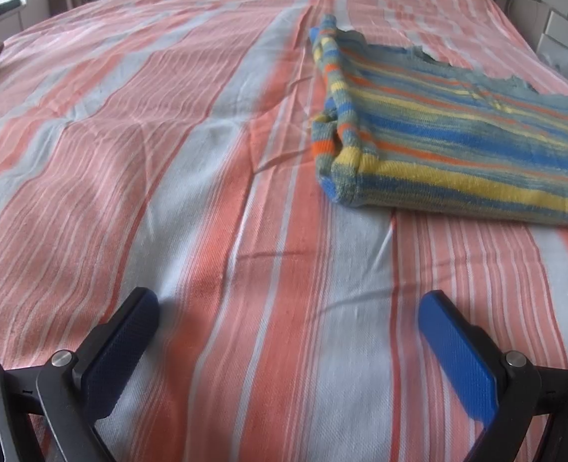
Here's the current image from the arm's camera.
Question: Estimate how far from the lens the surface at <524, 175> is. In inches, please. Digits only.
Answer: 5.9

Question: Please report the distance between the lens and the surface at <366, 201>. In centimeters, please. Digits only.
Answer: 12.7

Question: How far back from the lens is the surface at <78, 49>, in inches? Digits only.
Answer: 10.4

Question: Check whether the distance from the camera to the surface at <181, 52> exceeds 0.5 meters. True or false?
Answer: false

